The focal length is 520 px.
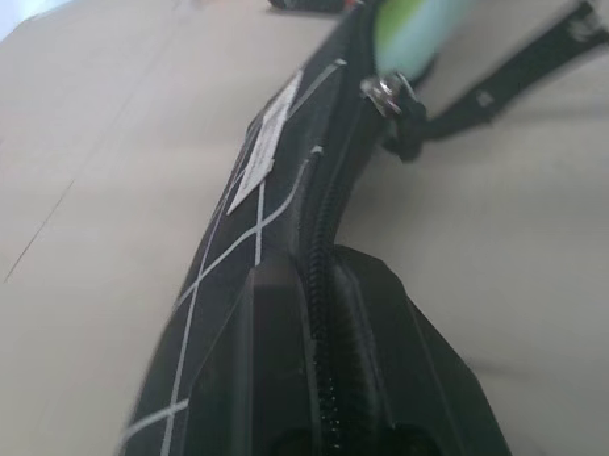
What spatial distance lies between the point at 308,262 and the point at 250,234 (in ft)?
0.167

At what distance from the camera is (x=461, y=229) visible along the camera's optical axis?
18.9cm

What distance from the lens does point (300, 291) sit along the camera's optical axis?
0.249ft

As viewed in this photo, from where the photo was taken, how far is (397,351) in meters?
0.066

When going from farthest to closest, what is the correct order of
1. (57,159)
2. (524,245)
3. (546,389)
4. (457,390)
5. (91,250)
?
(57,159) > (91,250) > (524,245) > (546,389) > (457,390)

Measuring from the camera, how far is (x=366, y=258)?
0.084 m

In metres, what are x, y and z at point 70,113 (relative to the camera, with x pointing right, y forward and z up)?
(-0.195, 0.428, 0.097)

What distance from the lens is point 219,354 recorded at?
6.9 cm

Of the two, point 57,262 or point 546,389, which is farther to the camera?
point 57,262

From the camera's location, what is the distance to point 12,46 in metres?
0.699

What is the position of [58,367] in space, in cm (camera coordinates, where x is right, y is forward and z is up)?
(-10.6, 21.8, -6.0)

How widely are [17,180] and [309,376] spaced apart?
0.380 metres

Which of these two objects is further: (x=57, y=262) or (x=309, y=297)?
(x=57, y=262)

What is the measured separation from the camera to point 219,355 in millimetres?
69

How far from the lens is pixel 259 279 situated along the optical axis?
77mm

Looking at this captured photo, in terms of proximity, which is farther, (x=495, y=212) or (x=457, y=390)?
(x=495, y=212)

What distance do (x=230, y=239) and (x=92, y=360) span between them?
0.107 m

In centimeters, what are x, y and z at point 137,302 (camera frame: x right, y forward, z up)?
(-7.4, 22.7, -3.3)

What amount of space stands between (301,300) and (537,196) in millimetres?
141

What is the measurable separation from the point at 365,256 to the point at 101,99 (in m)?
0.396

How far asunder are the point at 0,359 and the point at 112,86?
0.880 feet

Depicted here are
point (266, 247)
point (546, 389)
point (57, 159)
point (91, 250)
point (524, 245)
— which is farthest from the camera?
point (57, 159)

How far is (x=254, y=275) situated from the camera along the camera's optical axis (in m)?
0.078
